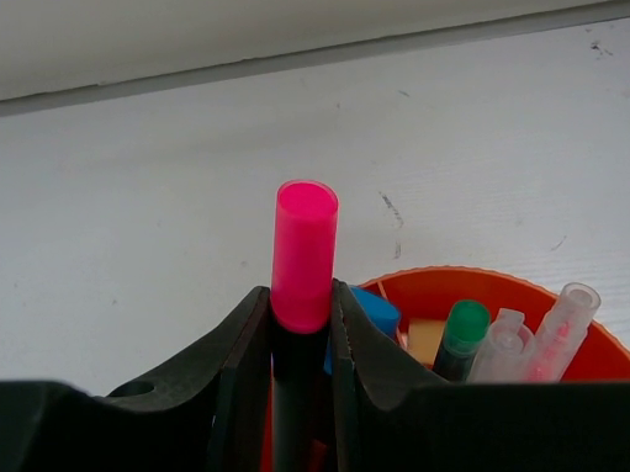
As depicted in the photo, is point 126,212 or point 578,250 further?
point 126,212

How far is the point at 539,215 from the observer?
0.284 meters

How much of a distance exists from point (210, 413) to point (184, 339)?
22.9cm

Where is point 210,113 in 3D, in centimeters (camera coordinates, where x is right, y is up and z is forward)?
(-7.6, 8.8, 35.2)

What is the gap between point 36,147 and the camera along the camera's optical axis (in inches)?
14.45

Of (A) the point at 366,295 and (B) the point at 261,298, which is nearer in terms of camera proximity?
(B) the point at 261,298

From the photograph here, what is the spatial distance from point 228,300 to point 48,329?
119 millimetres

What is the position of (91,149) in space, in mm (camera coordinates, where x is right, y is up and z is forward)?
(-164, 64, 357)

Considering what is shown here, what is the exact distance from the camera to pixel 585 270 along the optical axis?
0.879ft

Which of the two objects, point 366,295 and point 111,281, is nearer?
point 366,295

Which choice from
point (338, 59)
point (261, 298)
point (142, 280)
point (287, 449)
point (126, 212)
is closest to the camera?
point (261, 298)

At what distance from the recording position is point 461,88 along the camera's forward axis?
0.326m

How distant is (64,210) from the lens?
340mm

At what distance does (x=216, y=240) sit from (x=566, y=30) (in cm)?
27.7

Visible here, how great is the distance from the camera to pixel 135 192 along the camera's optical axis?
1.101 ft

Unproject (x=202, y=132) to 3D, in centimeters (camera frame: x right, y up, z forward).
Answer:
(-8.0, 7.4, 34.6)

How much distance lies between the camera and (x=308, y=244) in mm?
121

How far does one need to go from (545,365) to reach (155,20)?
33.4 centimetres

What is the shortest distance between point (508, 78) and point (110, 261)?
291 millimetres

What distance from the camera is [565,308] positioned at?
0.110m

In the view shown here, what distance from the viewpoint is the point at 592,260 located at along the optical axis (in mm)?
269

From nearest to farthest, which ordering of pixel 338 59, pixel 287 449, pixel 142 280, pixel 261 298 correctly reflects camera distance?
pixel 261 298 → pixel 287 449 → pixel 142 280 → pixel 338 59

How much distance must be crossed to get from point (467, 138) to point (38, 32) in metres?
0.307
